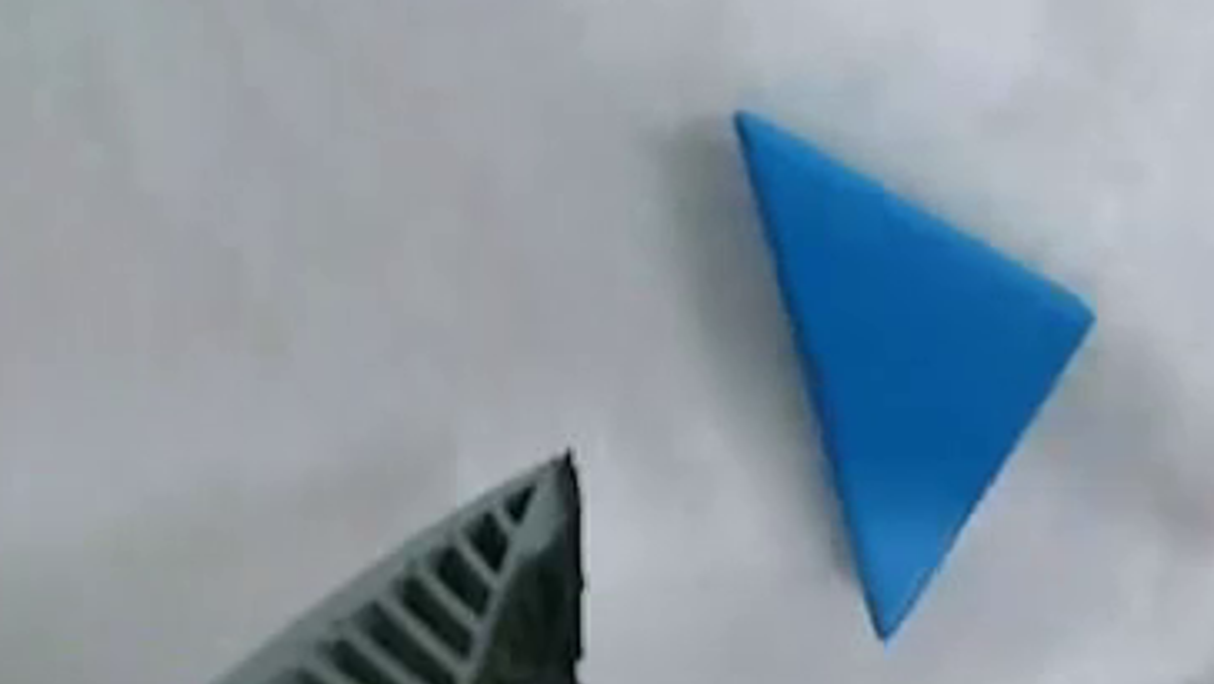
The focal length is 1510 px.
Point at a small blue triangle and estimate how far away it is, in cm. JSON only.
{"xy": [932, 345], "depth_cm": 12.0}
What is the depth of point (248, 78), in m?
0.124
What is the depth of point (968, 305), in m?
0.119
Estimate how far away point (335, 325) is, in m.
0.128
